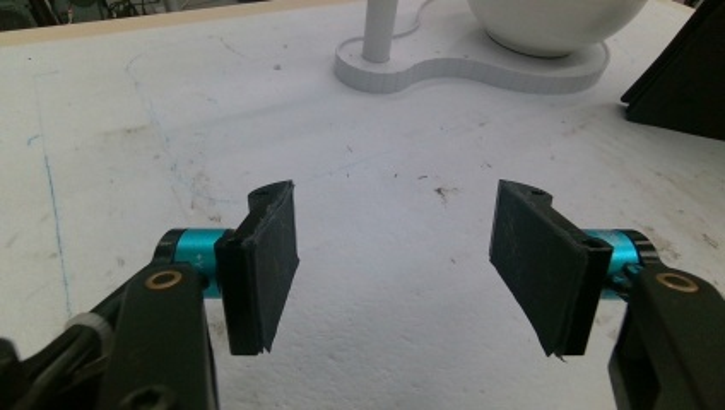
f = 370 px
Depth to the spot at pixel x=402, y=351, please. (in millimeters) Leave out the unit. 143
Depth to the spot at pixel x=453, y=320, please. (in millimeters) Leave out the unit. 154
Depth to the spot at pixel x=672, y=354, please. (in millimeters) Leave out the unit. 54
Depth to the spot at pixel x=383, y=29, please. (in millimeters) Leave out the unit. 252
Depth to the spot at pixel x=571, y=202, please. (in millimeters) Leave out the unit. 209
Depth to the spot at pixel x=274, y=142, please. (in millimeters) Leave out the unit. 218
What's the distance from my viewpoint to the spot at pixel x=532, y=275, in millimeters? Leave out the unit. 91
